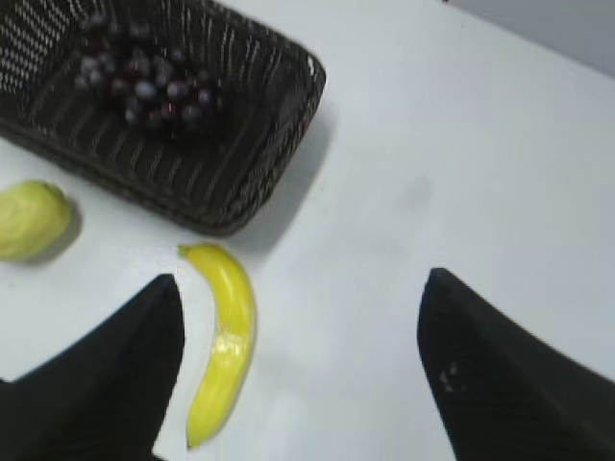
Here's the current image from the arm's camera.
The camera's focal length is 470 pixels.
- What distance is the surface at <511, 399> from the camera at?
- 7.5 cm
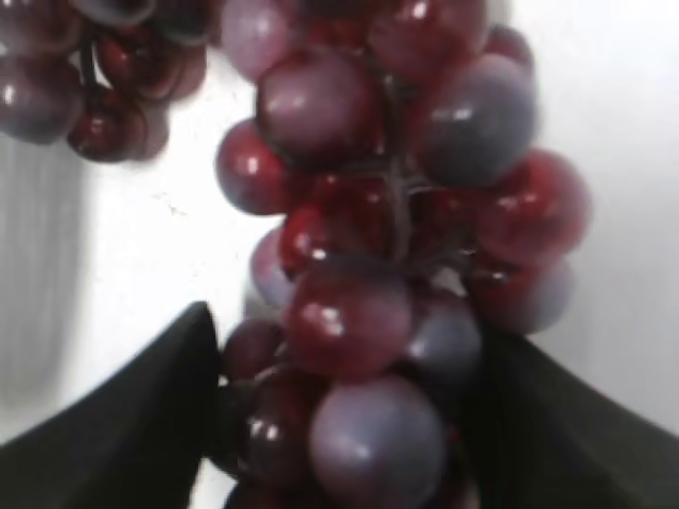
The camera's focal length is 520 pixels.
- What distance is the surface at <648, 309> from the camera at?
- 14.1 cm
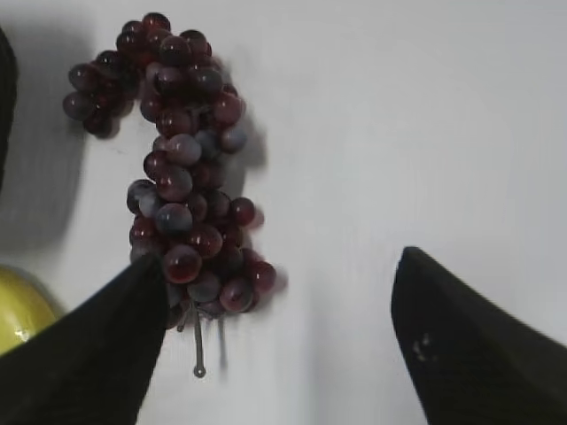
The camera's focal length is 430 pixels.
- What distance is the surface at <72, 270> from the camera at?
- 28.8 cm
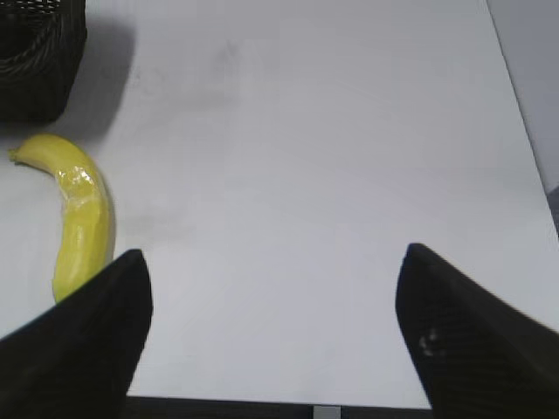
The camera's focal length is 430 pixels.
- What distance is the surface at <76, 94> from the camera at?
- 46.4 cm
